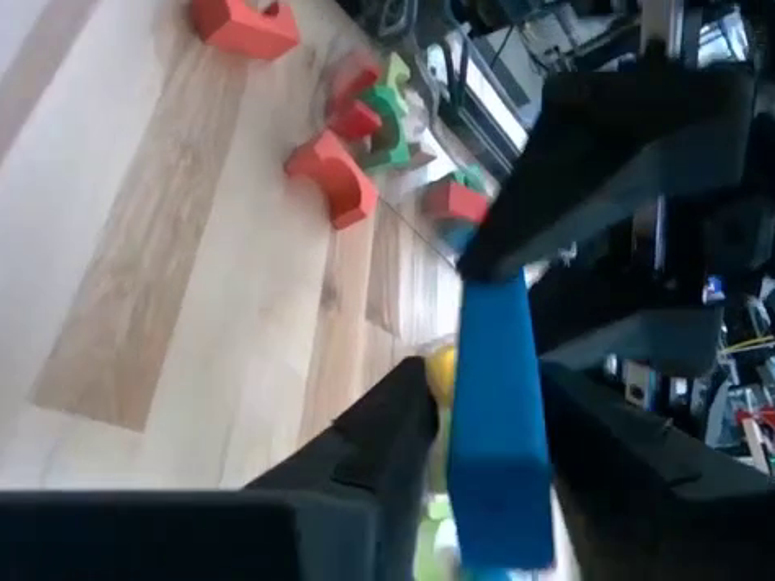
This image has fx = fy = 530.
- Determine how far the end effector tips are from the bar located at x=496, y=385. I need it in centimeters.
= 2
